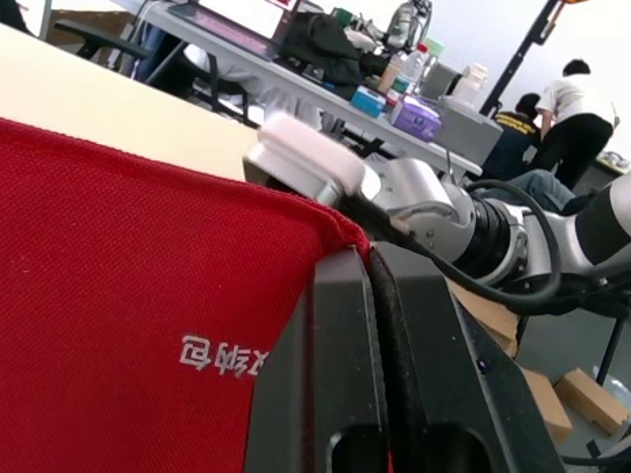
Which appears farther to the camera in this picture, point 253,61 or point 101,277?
point 253,61

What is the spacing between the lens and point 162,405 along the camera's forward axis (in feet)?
0.35

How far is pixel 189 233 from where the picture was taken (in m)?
0.10

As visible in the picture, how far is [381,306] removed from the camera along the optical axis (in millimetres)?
78

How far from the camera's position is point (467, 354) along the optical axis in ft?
0.21

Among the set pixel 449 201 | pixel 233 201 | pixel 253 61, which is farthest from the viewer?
pixel 253 61

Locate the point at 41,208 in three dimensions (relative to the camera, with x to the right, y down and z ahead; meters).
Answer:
(-0.050, -0.005, 0.098)

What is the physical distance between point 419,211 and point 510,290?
0.11m

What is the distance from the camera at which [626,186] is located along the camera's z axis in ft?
1.17

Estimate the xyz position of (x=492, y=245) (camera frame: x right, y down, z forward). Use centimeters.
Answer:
(11.8, 0.6, 35.5)

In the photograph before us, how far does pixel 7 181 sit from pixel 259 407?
0.217 ft

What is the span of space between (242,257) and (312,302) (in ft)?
0.10

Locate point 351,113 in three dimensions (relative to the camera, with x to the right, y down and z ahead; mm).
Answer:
(90, -309, 1332)

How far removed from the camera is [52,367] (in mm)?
104

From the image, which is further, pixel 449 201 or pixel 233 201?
pixel 449 201

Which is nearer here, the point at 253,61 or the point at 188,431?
the point at 188,431

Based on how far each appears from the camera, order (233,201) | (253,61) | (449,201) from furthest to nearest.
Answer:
(253,61)
(449,201)
(233,201)

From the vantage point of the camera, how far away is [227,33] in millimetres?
1339

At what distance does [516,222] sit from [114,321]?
12.64 inches

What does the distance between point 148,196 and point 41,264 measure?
0.02 metres

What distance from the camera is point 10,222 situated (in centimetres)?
9.8

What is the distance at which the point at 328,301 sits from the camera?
0.07 metres
